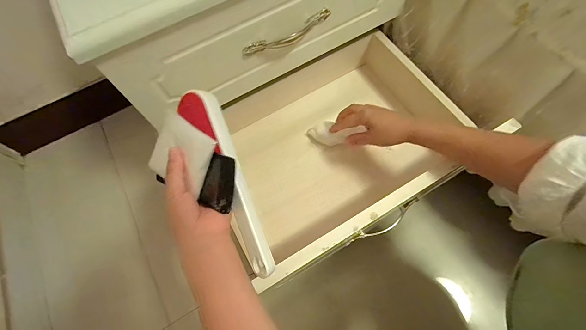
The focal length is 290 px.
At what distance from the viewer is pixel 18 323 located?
0.520m

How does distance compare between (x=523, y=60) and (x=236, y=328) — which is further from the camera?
(x=523, y=60)

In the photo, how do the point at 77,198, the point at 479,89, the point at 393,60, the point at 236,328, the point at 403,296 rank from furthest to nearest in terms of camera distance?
1. the point at 77,198
2. the point at 403,296
3. the point at 393,60
4. the point at 479,89
5. the point at 236,328

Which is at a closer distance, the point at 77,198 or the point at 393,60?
the point at 393,60

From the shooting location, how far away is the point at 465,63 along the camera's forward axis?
0.467 m

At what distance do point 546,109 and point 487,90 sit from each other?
8.4 centimetres

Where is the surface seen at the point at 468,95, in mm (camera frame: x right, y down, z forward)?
(300, -118, 489)

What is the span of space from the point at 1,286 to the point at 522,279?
0.819 meters

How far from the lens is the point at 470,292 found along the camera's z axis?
576mm

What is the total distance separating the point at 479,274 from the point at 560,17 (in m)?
0.471

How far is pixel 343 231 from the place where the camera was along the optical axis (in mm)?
373

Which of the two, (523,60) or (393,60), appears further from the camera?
(393,60)

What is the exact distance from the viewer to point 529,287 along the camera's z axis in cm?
33.7

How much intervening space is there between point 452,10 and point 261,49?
0.305 m

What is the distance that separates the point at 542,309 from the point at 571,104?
0.264 meters

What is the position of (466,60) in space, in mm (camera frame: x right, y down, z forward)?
(280, -170, 465)

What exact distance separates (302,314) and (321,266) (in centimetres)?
10.7

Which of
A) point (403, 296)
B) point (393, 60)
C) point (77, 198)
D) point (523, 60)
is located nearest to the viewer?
point (523, 60)

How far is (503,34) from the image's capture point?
0.406 metres

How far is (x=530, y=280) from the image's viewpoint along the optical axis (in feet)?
1.108

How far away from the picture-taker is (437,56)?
498 mm

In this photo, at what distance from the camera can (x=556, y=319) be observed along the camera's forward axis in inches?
11.96

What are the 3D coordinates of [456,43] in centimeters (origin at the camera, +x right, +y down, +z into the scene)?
(26.5, -19.7, 46.4)
